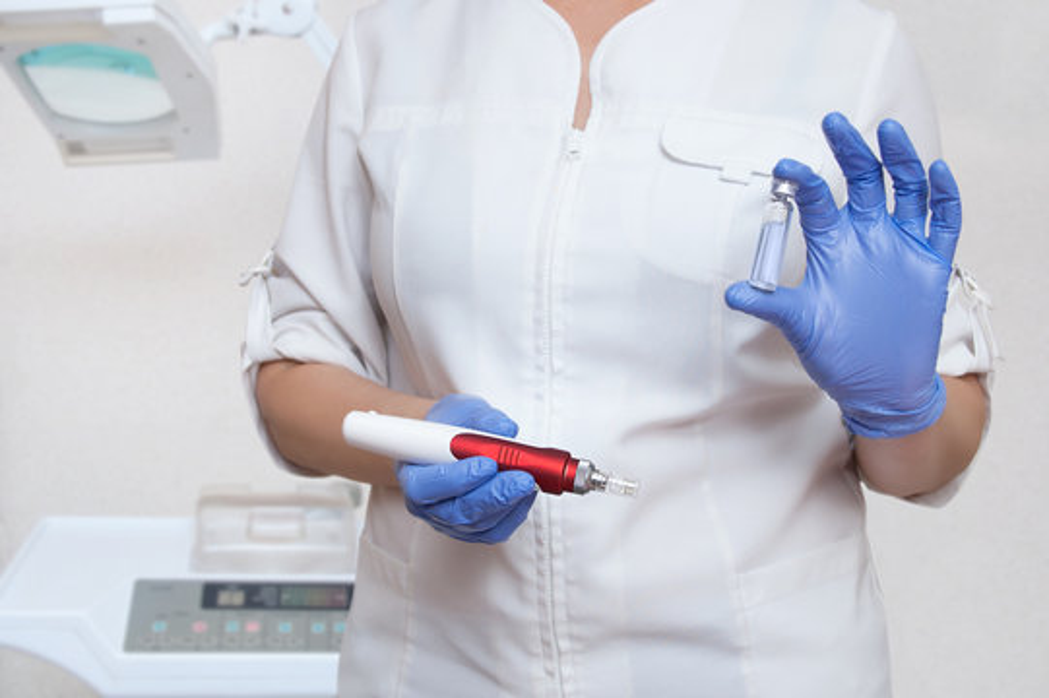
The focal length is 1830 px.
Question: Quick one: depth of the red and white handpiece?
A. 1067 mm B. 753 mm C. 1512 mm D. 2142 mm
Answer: A.

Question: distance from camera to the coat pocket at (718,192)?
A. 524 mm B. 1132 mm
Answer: B.

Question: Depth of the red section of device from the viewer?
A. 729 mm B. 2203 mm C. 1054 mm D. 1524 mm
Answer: C.

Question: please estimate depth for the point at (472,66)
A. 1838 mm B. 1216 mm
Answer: B.

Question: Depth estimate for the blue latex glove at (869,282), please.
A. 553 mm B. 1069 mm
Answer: B.

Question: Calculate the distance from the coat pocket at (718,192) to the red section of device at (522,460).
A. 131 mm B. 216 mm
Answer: B.

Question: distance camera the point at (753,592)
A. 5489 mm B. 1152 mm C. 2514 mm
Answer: B.

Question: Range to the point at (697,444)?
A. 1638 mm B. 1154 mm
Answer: B.

